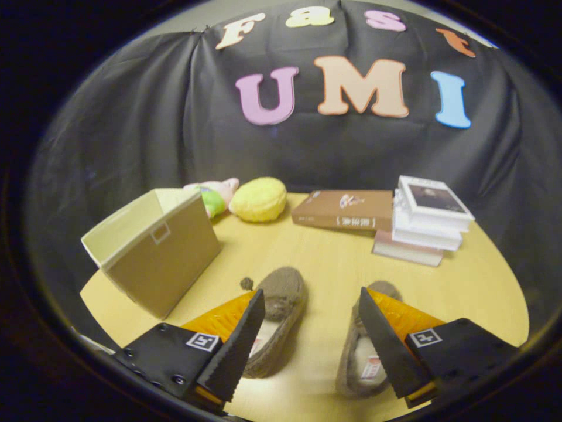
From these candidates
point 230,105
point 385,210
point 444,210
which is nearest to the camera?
point 444,210

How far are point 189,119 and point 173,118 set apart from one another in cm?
10.2

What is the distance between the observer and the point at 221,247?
492 mm

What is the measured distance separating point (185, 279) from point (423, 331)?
425 mm

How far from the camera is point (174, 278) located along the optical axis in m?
0.326

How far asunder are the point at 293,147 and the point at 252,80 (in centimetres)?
45.2

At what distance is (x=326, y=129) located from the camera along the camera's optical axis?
0.699 meters

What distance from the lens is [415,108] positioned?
0.505m

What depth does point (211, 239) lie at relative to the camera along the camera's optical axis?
0.445m

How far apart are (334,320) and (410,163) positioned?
0.705 m

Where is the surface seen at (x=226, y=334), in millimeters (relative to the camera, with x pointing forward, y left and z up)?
(79, 33, -74)

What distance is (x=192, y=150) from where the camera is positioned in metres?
0.944

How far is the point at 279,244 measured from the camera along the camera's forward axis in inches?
18.73

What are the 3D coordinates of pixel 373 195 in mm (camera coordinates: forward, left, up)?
(528, -276, 56)

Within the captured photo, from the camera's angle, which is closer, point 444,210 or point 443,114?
point 444,210

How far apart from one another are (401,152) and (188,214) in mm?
753

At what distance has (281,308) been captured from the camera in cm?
23.9

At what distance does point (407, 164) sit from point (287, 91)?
2.036 feet

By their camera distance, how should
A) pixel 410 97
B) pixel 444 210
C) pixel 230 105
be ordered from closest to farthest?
pixel 444 210, pixel 410 97, pixel 230 105

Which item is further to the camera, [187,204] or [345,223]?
[345,223]

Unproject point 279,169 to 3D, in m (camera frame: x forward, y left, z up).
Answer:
(0.859, 0.011, 0.218)

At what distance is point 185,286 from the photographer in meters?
0.356

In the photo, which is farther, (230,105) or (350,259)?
(230,105)
